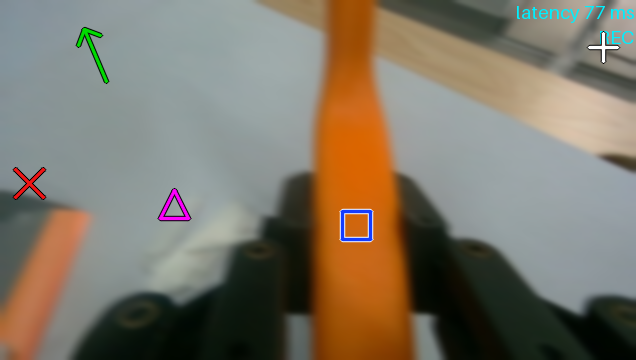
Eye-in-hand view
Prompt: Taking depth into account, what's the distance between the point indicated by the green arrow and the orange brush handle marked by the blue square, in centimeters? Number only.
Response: 32.6

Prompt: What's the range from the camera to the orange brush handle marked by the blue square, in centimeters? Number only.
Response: 8.2

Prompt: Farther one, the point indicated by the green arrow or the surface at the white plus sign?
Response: surface at the white plus sign

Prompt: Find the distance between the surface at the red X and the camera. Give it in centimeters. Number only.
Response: 19.1

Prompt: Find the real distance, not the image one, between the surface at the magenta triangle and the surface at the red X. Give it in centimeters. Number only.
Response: 9.1

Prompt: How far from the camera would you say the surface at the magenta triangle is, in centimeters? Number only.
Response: 18.4

